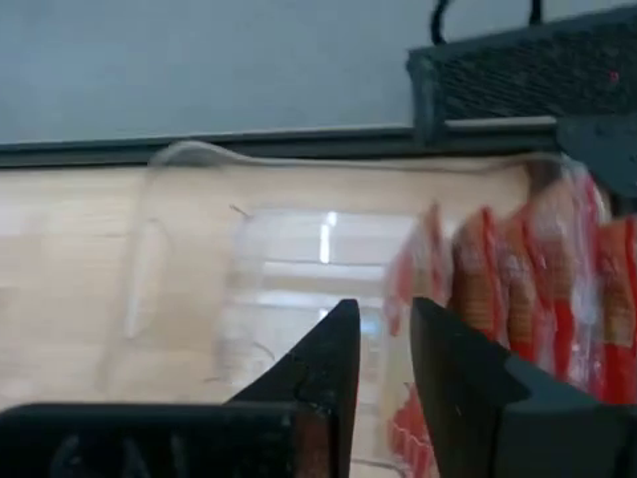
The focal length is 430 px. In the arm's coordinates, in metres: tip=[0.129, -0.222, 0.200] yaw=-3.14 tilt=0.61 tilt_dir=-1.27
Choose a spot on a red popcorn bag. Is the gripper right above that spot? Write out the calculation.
Red popcorn bag: pixel (478, 298)
Spot straight below the gripper: (413, 329)
Offset right in the picture ≈ 0.028 m
Offset up in the picture ≈ 0.008 m
Picture right, in the arm's axes = (cos(yaw), sin(yaw)) = (cos(-3.14), sin(-3.14)) = (-1.000, -0.002)
Picture up, in the arm's axes = (-sin(yaw), cos(yaw)) = (0.002, -1.000)
Move = offset right × picture right + offset up × picture up = 0.028 × (-1.000, -0.002) + 0.008 × (0.002, -1.000) = (-0.028, -0.008) m
Target = tip + move = (0.129, -0.222) + (-0.028, -0.008) = (0.101, -0.230) m
Length of the move = √((-0.028)² + (-0.008)²) = 0.029 m
Lined up (within 0.02 m)? 0.029 ≥ 0.02, so no
